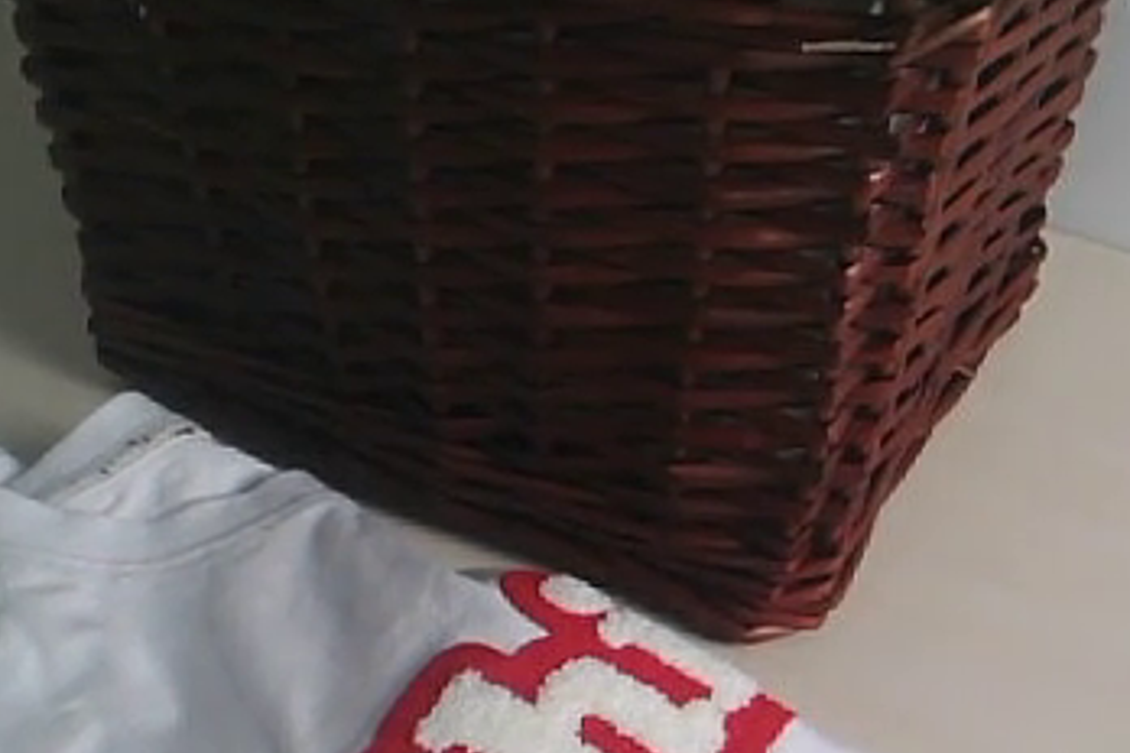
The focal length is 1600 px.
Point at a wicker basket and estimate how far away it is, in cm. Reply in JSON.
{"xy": [602, 235], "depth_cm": 39.6}
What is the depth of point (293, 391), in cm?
49.9
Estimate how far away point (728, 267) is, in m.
0.391
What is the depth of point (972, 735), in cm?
46.3
